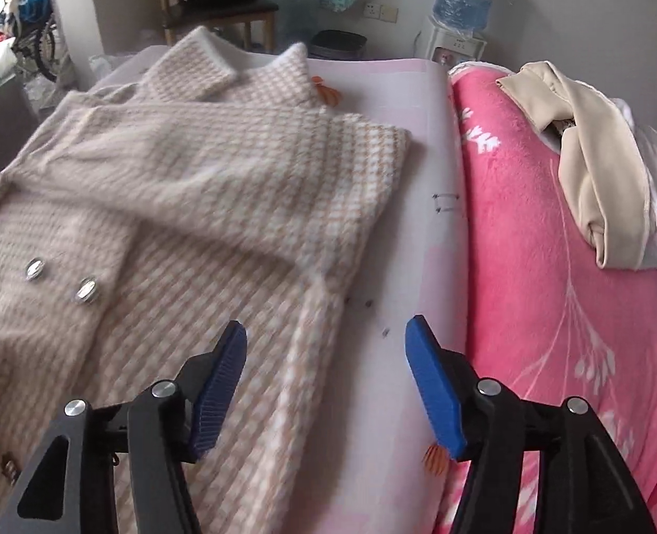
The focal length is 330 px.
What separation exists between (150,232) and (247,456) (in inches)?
7.11

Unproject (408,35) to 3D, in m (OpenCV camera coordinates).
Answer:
(0.416, -1.167, 1.307)

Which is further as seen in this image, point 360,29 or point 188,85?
point 360,29

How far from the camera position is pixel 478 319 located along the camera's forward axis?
233 millimetres

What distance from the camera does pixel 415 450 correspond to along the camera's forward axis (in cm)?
17.4

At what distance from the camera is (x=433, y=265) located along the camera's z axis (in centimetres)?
23.8

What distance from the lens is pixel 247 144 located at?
0.267m

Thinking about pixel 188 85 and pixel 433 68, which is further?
pixel 433 68

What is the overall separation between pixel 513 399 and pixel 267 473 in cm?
14.4

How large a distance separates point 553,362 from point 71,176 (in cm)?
45.8

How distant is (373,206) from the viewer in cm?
25.2

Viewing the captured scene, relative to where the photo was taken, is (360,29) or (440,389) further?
(360,29)

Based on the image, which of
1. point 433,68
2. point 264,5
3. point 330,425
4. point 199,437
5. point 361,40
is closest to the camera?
point 199,437

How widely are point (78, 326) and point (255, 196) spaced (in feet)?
0.530

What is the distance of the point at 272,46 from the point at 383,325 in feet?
3.837

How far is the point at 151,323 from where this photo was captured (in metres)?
0.199

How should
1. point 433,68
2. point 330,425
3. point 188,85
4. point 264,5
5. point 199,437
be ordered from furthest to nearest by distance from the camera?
1. point 264,5
2. point 433,68
3. point 188,85
4. point 330,425
5. point 199,437

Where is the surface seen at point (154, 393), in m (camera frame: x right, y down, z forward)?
(-0.044, 0.033, 0.069)

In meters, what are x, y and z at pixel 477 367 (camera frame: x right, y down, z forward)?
(0.109, 0.075, 0.213)

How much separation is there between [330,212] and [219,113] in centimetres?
16.5

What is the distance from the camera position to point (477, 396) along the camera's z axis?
72mm

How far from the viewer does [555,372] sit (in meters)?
0.183

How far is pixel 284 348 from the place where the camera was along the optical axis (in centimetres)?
19.0
